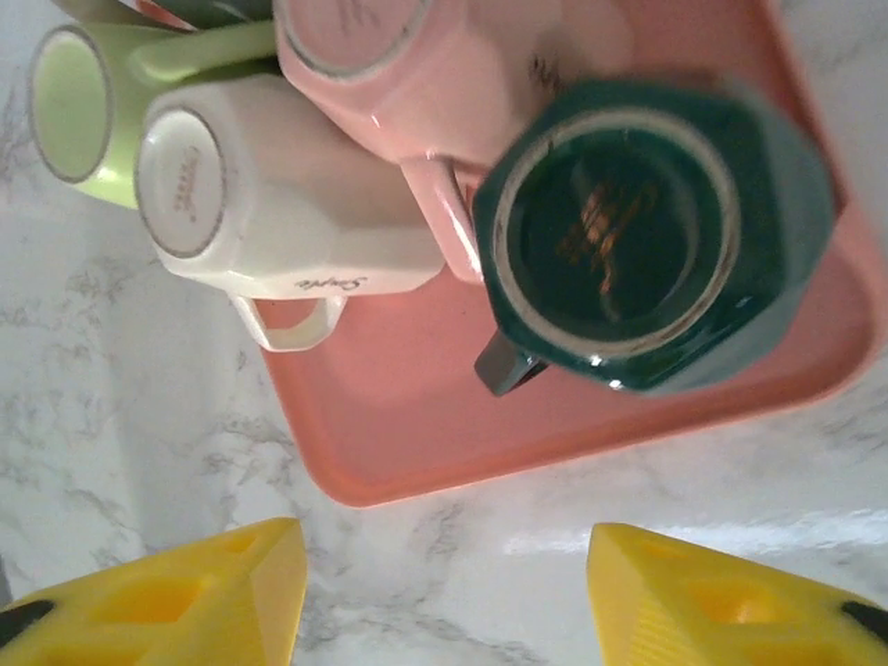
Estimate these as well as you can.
Query: Give the handle's coordinates in the camera frame, in cm, with axes x forward, y right, z up.
Result: [17.3, 1.9, -1.0]
